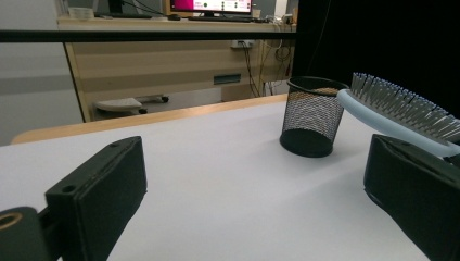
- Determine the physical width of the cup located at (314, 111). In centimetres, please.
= 7.4
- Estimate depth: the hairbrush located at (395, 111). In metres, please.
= 0.230
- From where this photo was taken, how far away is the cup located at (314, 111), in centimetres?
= 31.3
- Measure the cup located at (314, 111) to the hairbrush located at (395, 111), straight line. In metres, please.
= 0.098
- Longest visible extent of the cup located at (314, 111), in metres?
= 0.126
